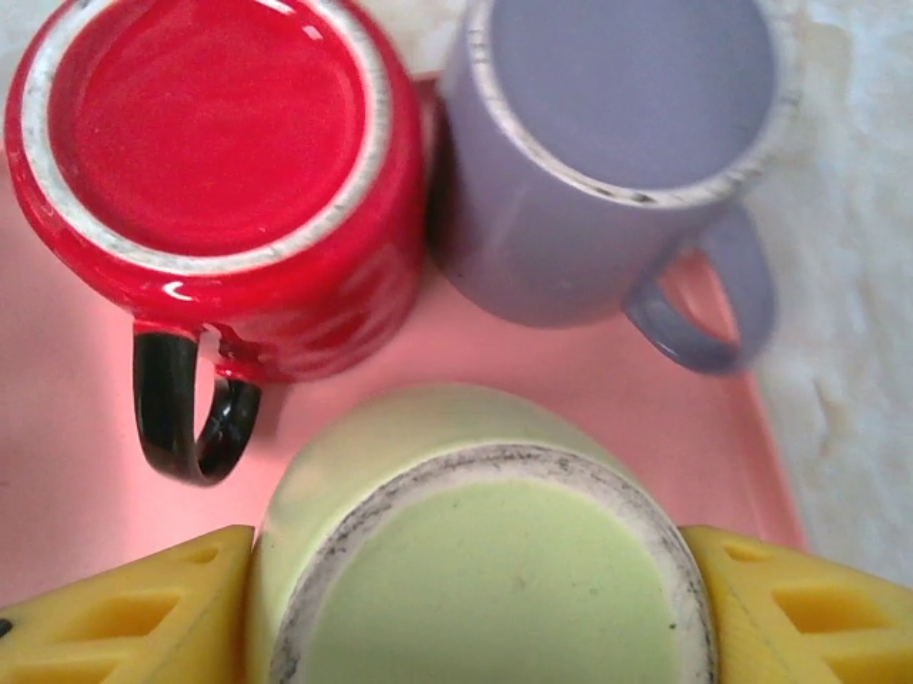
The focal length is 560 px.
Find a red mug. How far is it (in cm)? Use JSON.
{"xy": [214, 143], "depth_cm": 10.8}
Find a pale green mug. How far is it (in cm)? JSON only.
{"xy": [428, 442], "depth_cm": 7.1}
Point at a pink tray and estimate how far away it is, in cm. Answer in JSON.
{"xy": [86, 470], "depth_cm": 17.5}
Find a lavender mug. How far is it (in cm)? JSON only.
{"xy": [614, 128], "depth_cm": 11.6}
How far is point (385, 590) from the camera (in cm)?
6.6
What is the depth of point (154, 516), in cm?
17.4
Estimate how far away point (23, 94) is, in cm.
10.5
